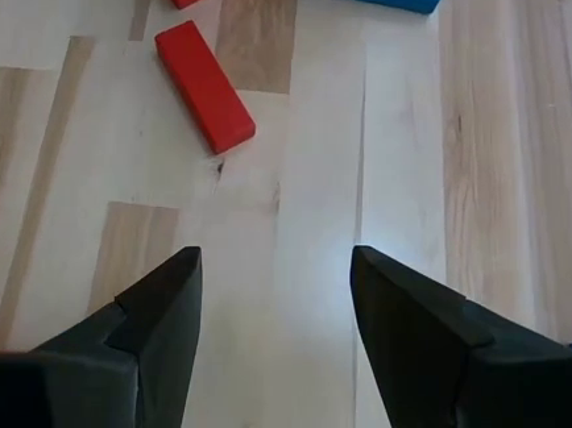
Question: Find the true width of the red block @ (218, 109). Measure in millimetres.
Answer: The red block @ (218, 109): about 26 mm.

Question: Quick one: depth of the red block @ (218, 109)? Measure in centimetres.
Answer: Depth: 22.5 cm.

